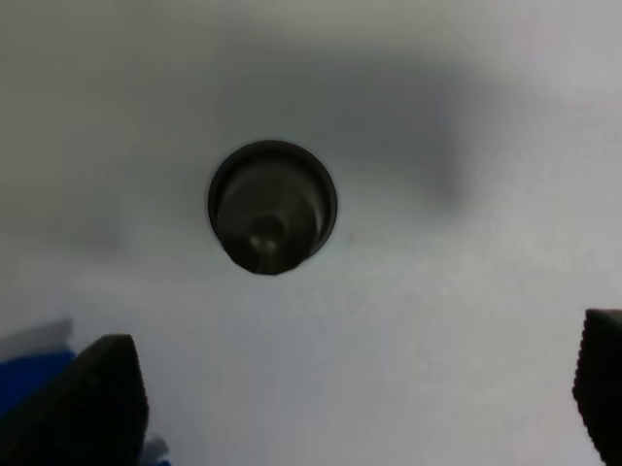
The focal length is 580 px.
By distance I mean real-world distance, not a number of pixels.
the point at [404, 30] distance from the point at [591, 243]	3 inches
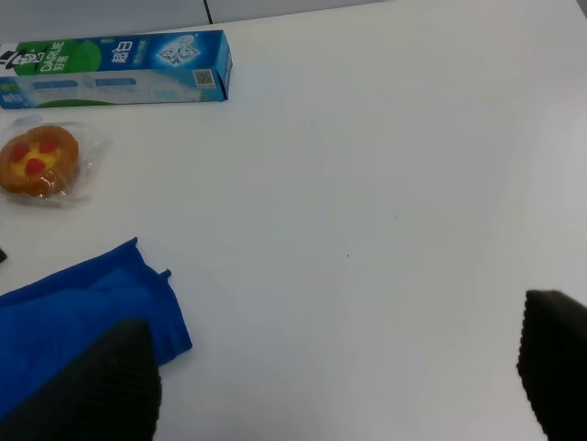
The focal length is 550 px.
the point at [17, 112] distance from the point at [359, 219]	15 inches
